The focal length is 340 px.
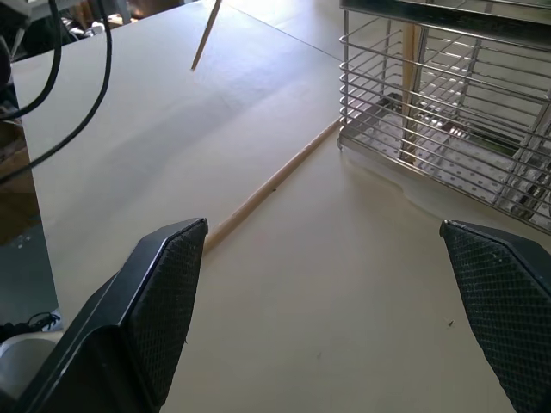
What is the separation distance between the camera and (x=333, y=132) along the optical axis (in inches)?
13.89

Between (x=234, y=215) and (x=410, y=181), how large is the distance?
5.93 inches

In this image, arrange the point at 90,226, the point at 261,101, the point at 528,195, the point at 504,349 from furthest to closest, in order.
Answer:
the point at 261,101
the point at 90,226
the point at 528,195
the point at 504,349

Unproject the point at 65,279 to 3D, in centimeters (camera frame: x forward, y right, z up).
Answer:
(27.1, -16.6, -5.9)

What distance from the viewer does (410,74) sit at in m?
0.255

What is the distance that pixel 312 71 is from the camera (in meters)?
0.445

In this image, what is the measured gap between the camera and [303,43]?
0.504 meters

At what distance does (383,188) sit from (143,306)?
0.859 feet

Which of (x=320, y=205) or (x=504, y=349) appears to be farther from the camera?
(x=320, y=205)

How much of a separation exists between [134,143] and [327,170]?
0.717 feet

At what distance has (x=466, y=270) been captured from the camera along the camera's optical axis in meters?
0.087

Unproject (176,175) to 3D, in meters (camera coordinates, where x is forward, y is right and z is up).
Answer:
(0.334, -0.094, 0.030)

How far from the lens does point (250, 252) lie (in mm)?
262

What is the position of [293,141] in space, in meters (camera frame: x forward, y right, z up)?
(0.349, 0.022, 0.066)

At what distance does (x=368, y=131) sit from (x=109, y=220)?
0.256 meters

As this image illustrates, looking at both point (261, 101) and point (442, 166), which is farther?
point (261, 101)

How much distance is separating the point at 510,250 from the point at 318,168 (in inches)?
9.86

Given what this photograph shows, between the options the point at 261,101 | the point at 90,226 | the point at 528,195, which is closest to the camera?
the point at 528,195

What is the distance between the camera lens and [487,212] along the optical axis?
0.829ft

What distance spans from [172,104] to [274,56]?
0.546 feet

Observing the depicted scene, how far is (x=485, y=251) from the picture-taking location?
0.079m

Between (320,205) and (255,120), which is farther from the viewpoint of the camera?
(255,120)

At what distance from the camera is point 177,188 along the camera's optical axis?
0.323 metres
